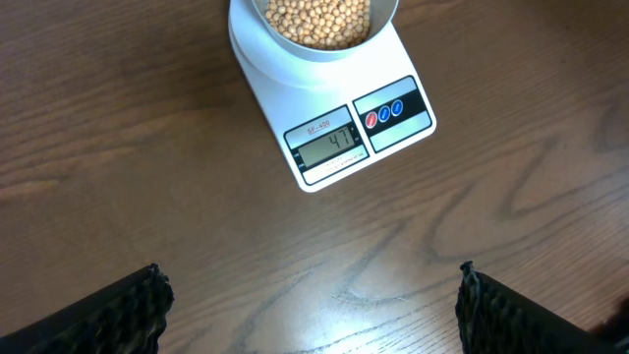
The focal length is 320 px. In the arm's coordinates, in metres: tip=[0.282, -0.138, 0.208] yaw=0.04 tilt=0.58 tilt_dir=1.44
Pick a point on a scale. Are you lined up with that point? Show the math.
Scale: pixel (346, 106)
Going straight down, the gripper lands at: (290, 236)
Offset right in the image ≈ 0.049 m
Offset up in the image ≈ 0.124 m
Image right, in the arm's axes = (cos(yaw), sin(yaw)) = (cos(0.04), sin(0.04)) = (0.999, 0.040)
Image up, in the arm's axes = (-sin(yaw), cos(yaw)) = (-0.040, 0.999)
Move = offset right × image right + offset up × image up = 0.049 × (0.999, 0.040) + 0.124 × (-0.040, 0.999) = (0.044, 0.126) m
New position = tip + move = (0.282, -0.138) + (0.044, 0.126) = (0.326, -0.012) m
Length of the move = √(0.044² + 0.126²) = 0.133 m
Lined up (within 0.02 m)? 0.133 ≥ 0.02, so no
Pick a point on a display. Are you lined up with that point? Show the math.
Display: pixel (332, 143)
Going straight down, the gripper lands at: (290, 236)
Offset right in the image ≈ 0.037 m
Offset up in the image ≈ 0.089 m
Image right, in the arm's axes = (cos(yaw), sin(yaw)) = (cos(0.04), sin(0.04)) = (0.999, 0.040)
Image up, in the arm's axes = (-sin(yaw), cos(yaw)) = (-0.040, 0.999)
Move = offset right × image right + offset up × image up = 0.037 × (0.999, 0.040) + 0.089 × (-0.040, 0.999) = (0.033, 0.090) m
New position = tip + move = (0.282, -0.138) + (0.033, 0.090) = (0.315, -0.048) m
Length of the move = √(0.033² + 0.090²) = 0.096 m
Lined up (within 0.02 m)? 0.096 ≥ 0.02, so no
